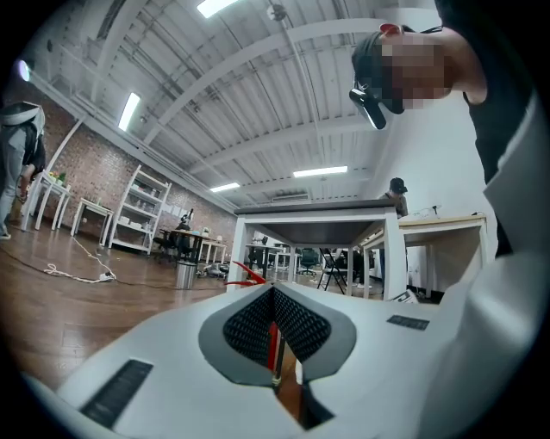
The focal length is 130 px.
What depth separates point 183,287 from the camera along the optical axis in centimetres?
121.5

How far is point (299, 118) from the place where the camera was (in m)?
2.105

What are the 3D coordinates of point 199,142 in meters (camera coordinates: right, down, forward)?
(-1.928, -1.980, 2.749)

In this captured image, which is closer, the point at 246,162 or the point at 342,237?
the point at 342,237

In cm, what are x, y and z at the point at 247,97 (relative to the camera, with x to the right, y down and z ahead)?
(-46.8, -215.3, 175.0)

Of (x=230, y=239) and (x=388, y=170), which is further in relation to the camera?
(x=230, y=239)

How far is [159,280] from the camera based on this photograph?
121.1 centimetres

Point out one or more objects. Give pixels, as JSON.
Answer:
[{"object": "red lever", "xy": [258, 279]}]

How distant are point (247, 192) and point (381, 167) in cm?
417.4

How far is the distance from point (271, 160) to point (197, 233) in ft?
8.590

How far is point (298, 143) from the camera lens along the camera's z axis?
8.958ft

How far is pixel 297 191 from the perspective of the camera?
480.1 cm

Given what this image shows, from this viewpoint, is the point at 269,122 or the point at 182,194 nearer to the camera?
the point at 269,122

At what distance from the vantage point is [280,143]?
8.030ft

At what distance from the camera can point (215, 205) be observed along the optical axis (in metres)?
5.159

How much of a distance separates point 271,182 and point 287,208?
3.875 metres

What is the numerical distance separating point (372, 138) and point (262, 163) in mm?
2838

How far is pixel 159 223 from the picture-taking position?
3044 millimetres
